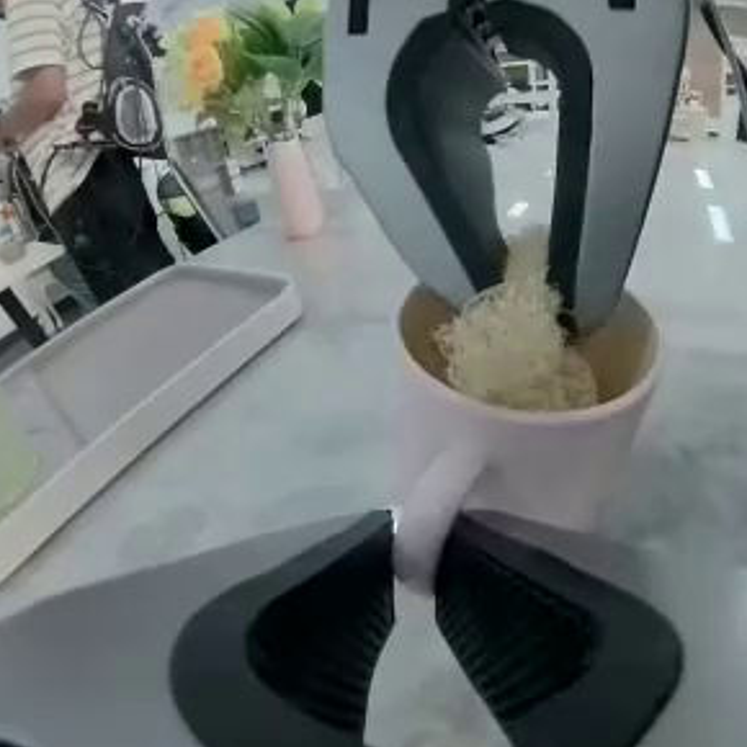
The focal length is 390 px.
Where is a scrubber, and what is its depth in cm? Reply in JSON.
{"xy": [511, 346], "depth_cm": 9.1}
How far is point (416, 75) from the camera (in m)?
0.09
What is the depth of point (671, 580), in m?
0.11
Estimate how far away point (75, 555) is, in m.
0.15
